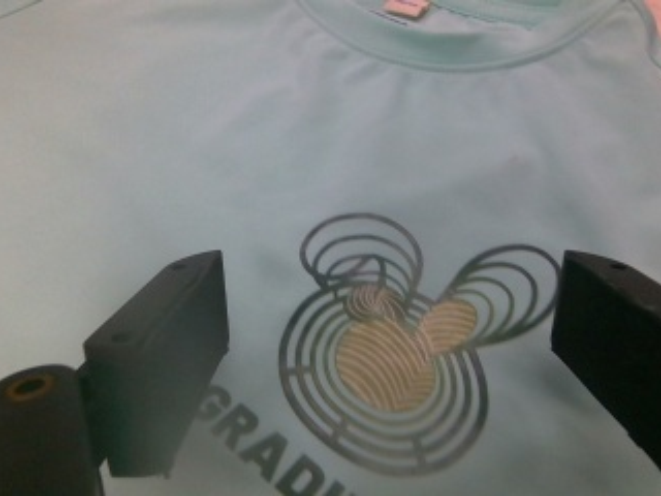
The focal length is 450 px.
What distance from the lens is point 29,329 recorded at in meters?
0.122

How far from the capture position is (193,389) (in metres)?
0.078

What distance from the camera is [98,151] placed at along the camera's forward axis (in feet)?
0.494

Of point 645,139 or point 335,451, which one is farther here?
point 645,139

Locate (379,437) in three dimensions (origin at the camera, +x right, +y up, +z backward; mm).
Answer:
(11, -44, -103)

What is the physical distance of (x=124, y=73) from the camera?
6.66 inches

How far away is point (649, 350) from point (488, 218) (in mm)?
66

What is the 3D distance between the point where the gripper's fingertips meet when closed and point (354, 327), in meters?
0.016

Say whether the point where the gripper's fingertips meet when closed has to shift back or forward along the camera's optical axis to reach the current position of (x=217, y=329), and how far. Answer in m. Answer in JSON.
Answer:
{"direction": "back", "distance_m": 0.024}

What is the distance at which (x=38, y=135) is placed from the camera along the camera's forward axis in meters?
0.156

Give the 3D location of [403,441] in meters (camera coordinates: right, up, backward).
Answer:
(0.017, -0.044, -0.102)

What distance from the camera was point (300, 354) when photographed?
114 millimetres

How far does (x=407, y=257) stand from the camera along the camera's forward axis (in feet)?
0.406

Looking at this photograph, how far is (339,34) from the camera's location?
16.5 centimetres

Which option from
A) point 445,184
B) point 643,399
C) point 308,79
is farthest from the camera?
point 308,79

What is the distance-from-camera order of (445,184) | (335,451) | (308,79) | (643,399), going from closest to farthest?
(643,399), (335,451), (445,184), (308,79)

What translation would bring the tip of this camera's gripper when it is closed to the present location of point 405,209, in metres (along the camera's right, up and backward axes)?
(0.008, 0.018, -0.019)

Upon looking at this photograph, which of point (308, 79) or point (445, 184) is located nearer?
point (445, 184)

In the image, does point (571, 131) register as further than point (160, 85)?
No

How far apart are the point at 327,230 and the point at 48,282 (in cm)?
7.9

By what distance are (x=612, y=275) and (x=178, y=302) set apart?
0.243ft

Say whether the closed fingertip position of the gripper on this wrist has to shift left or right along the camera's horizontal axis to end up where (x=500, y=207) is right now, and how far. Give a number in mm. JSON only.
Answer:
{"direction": "right", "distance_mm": 36}

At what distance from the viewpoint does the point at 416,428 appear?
0.339 feet

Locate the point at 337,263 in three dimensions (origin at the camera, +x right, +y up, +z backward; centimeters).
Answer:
(0.2, -0.4, -12.4)

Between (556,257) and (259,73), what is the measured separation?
0.117 meters

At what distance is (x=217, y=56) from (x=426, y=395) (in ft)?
0.457

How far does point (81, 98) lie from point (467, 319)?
0.152 metres
